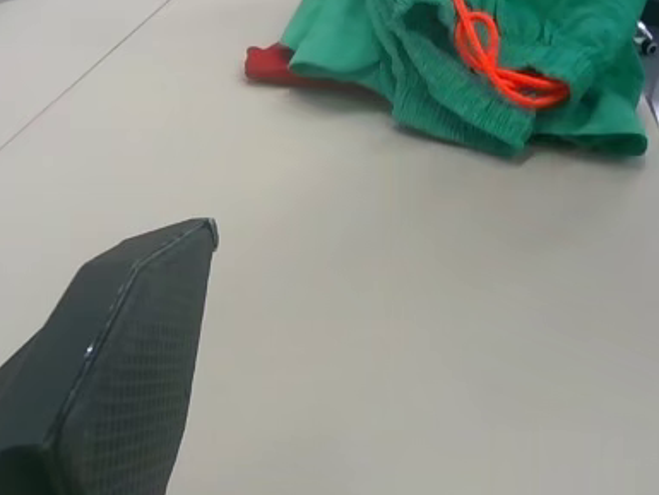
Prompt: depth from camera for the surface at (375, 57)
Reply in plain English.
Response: The camera is separated from the surface at (375, 57) by 42.3 centimetres.

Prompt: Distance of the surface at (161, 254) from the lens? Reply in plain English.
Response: From the lens, the surface at (161, 254) is about 8.2 centimetres away.

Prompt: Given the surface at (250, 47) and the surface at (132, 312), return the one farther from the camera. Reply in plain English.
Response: Comparing the surface at (132, 312) and the surface at (250, 47), the more distant object is the surface at (250, 47).

